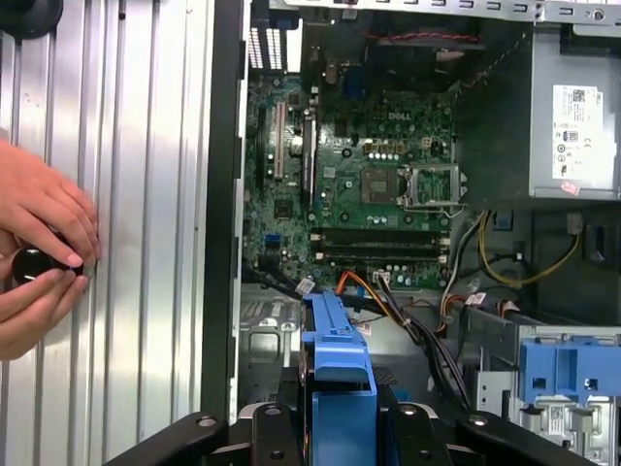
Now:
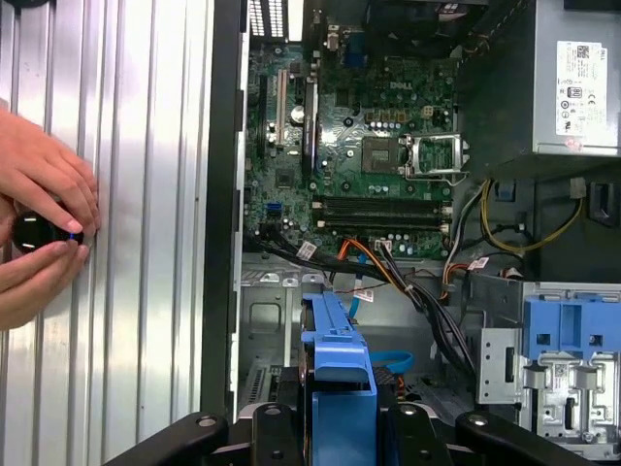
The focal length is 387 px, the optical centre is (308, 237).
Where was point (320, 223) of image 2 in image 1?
[319, 255]
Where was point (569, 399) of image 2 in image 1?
[565, 441]
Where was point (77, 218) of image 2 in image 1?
[76, 251]
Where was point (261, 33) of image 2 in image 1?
[260, 65]
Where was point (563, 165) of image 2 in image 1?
[559, 204]
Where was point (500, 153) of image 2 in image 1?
[497, 191]
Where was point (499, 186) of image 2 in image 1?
[496, 216]
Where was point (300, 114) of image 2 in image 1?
[298, 145]
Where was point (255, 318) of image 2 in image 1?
[254, 347]
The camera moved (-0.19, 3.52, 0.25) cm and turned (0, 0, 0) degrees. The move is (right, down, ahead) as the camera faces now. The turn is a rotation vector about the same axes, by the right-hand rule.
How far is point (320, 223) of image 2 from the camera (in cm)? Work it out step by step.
Same point in image 1: (319, 255)
Lens distortion: small
Corrected for the turn = (319, 255) rotated by (0, 0, 0) degrees = (319, 255)
Shift in y = 255 - 223 = 32 px
Pixels from centre = 255 - 237 = 18 px
Depth = (focal length * move down - pixels from centre * move ahead) / shift = (387 * 3.52 - 18 * 0.25) / 32 = (1362.24 - 4.5) / 32 = 1357.74 / 32 = 42.4 cm
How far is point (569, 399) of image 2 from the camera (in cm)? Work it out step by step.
Same point in image 1: (565, 441)
Lens distortion: small
Corrected for the turn = (565, 441) rotated by (0, 0, 0) degrees = (565, 441)
Shift in y = 441 - 399 = 42 px
Pixels from centre = 441 - 237 = 204 px
Depth = (focal length * move down - pixels from centre * move ahead) / shift = (387 * 3.52 - 204 * 0.25) / 42 = (1362.24 - 51) / 42 = 1311.24 / 42 = 31.2 cm
